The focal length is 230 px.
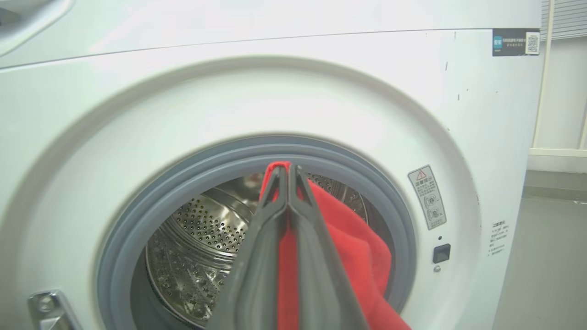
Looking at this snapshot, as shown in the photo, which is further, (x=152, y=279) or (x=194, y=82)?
(x=152, y=279)

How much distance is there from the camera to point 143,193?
18.6 centimetres

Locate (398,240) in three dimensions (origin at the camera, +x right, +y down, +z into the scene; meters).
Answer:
(0.119, 0.092, 0.252)

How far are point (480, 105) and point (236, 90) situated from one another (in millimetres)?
228

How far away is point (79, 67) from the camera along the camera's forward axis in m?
0.14

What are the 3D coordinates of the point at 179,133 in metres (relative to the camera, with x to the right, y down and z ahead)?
(-0.090, -0.021, 0.180)

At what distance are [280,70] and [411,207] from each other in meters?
0.20

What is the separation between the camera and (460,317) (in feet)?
0.93

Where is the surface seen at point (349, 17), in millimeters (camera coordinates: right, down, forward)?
(44, -110, 172)

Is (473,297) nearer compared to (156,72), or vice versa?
(156,72)

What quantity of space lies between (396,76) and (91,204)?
27.4 cm

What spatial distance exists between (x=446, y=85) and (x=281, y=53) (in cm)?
15.1

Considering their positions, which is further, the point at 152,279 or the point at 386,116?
the point at 152,279

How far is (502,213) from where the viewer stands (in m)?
0.25

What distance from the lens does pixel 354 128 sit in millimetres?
209

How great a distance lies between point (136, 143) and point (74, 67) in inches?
2.47

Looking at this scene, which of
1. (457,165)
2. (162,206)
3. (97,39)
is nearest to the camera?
(97,39)

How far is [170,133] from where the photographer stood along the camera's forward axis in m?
0.18

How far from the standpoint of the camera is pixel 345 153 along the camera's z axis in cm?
21.3

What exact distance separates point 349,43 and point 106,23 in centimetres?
17.1

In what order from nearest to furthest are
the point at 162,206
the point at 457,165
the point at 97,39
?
1. the point at 97,39
2. the point at 162,206
3. the point at 457,165

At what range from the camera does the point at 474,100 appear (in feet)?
0.69

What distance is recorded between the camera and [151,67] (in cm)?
15.4
